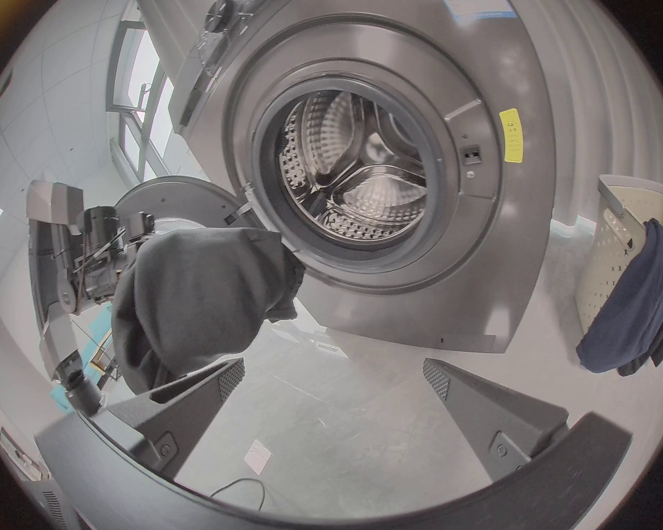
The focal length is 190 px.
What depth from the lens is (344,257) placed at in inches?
15.41

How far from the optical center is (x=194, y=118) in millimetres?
261

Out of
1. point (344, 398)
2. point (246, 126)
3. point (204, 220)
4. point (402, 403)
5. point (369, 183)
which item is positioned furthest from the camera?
point (369, 183)

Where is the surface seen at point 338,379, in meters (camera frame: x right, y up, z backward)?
(0.023, -0.348, -0.512)

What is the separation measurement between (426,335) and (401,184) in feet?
1.352

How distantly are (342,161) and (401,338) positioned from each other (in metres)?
0.540

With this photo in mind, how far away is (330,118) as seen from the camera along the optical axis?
0.456 meters

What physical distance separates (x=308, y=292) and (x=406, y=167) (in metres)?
0.437

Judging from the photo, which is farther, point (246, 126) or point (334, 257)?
point (334, 257)

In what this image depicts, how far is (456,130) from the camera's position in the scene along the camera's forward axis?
14.8 cm

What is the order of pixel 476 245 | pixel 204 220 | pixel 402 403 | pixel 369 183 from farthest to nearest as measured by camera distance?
pixel 369 183, pixel 402 403, pixel 204 220, pixel 476 245

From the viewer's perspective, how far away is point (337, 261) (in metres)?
0.389

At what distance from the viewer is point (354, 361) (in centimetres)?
54.0

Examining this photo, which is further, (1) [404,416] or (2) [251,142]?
(1) [404,416]

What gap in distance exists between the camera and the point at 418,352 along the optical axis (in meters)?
0.471

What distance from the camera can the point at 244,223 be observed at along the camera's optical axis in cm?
36.8

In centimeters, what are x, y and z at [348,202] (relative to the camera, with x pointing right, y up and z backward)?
(6.1, 21.5, -62.7)

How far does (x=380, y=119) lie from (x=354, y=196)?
0.256 m

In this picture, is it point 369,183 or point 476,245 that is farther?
point 369,183

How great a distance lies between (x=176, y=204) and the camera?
0.297 meters

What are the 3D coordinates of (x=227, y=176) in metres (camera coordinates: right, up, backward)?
(-0.226, 0.194, -0.351)

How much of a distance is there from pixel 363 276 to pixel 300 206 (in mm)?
222

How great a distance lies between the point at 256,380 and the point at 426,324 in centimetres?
64.2
